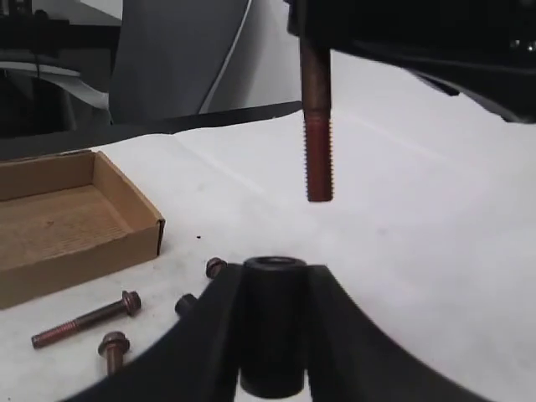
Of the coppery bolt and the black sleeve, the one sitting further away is the coppery bolt.
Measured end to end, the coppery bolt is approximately 48 mm.
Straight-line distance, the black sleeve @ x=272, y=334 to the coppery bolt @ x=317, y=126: 62 mm.
